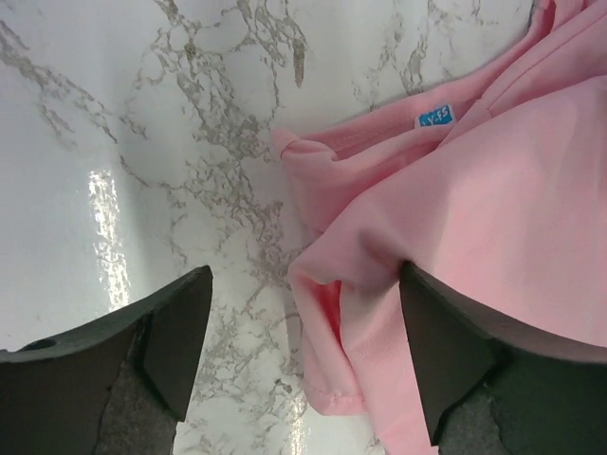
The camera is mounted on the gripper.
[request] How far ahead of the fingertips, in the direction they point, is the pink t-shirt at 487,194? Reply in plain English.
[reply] It's 37 millimeters.
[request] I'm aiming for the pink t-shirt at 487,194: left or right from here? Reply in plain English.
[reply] Looks like right.
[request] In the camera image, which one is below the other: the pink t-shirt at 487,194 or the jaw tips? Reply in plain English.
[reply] In the camera image, the jaw tips are below the pink t-shirt at 487,194.
